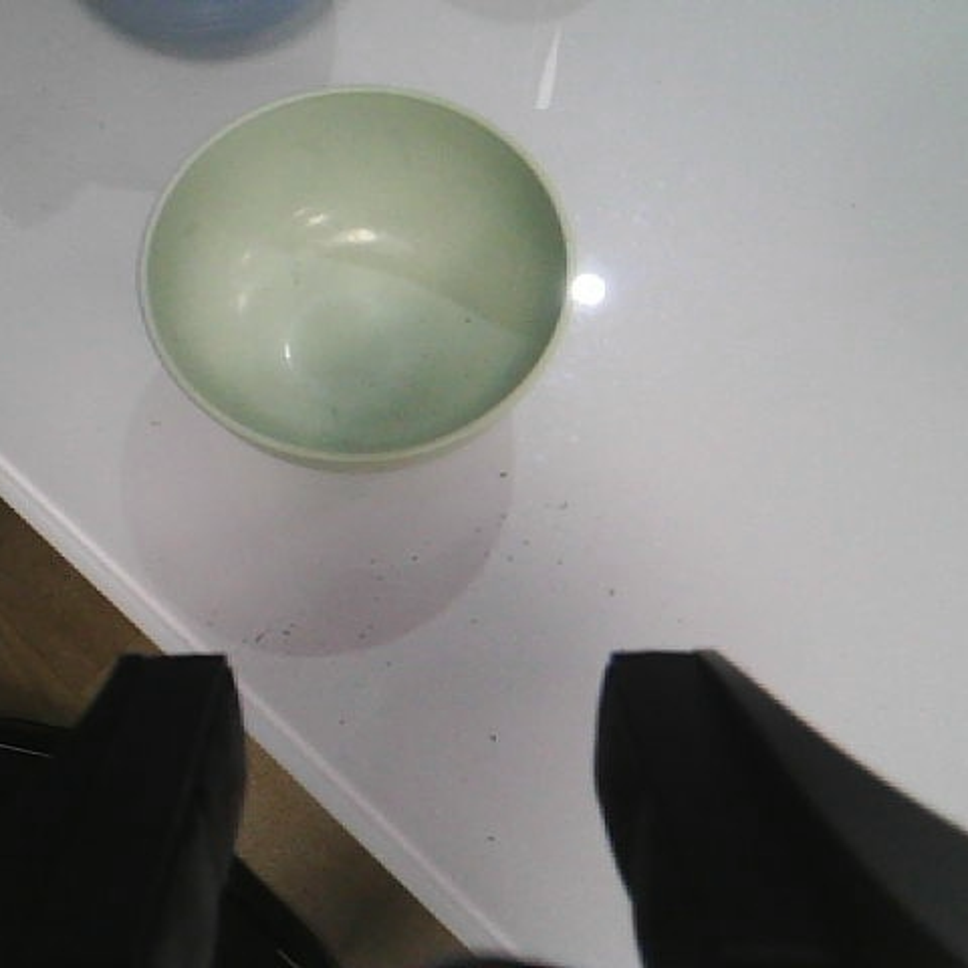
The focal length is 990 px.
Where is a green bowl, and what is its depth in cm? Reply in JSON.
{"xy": [355, 257], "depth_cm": 35.7}
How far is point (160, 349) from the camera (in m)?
0.284
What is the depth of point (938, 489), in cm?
34.7
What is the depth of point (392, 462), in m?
0.285
